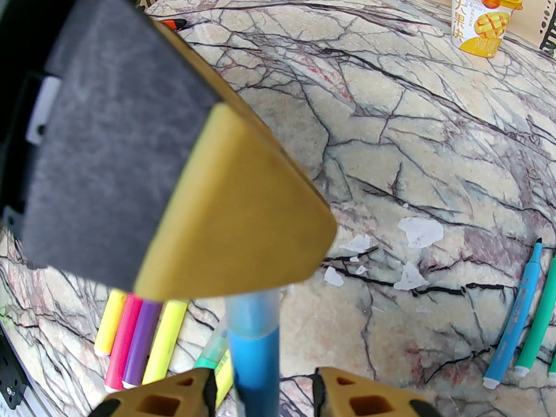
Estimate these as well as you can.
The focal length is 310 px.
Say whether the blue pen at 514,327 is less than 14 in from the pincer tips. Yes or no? Yes
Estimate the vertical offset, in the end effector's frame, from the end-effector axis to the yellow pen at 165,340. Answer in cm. It's 9.7 cm down in the gripper's frame.
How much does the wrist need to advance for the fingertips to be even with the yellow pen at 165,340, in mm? Something like 78 mm.
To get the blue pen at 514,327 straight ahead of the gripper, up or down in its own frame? The gripper should go down.
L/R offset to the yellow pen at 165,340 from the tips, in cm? 7.7 cm left.
